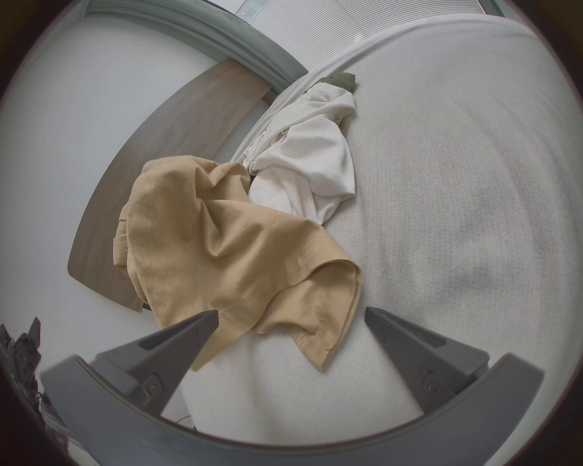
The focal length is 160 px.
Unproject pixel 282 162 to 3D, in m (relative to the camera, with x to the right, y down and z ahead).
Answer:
(-0.007, -0.063, 0.133)

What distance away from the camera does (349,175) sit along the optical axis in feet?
0.378

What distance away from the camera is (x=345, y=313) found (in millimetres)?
81

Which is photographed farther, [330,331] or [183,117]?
[183,117]

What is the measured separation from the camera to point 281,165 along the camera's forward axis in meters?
0.139

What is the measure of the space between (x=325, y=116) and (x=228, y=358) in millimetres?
276

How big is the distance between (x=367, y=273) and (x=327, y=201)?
64 millimetres

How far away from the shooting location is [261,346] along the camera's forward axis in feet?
0.372

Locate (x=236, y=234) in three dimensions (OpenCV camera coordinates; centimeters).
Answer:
(-3.7, 0.1, 10.5)

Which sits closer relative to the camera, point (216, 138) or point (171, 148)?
point (171, 148)

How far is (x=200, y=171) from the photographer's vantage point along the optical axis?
97 mm

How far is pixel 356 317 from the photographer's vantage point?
79 mm

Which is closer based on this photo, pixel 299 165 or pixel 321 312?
pixel 321 312

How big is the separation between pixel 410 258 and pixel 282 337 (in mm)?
101

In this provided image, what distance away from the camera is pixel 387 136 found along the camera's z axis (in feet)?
0.356

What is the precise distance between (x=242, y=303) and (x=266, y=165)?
13.2 centimetres

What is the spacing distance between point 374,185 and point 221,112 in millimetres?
936

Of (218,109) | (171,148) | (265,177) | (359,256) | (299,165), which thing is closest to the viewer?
(359,256)

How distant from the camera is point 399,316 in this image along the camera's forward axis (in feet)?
0.206

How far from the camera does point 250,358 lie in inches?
4.53

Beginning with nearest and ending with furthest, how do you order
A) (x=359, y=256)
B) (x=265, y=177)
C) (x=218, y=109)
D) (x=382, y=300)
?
1. (x=382, y=300)
2. (x=359, y=256)
3. (x=265, y=177)
4. (x=218, y=109)

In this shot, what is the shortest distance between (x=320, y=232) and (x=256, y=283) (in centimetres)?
5.8

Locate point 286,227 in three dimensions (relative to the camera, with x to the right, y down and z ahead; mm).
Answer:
(-3, -4, 106)
